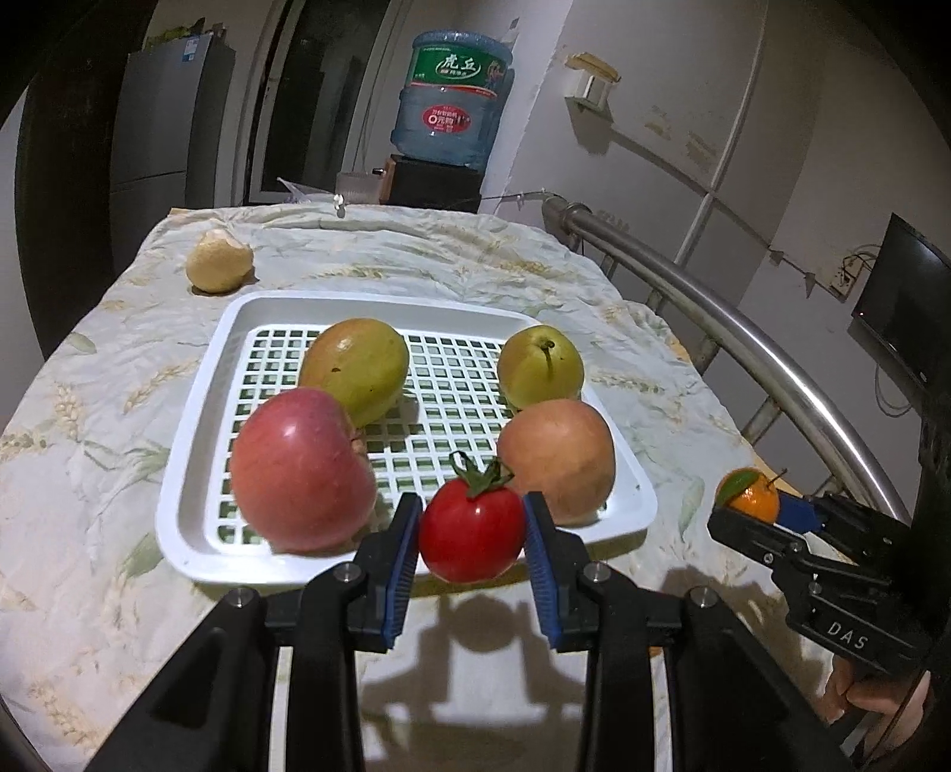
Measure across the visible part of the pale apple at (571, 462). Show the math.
Actual size ≈ 7.0 cm
Edge pixels: (514, 417), (610, 494)
Apparent size = sqrt((610 - 514)^2 + (494 - 417)^2) = 123 px
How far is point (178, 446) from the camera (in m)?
0.157
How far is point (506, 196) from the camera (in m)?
0.755
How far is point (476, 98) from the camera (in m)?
0.632
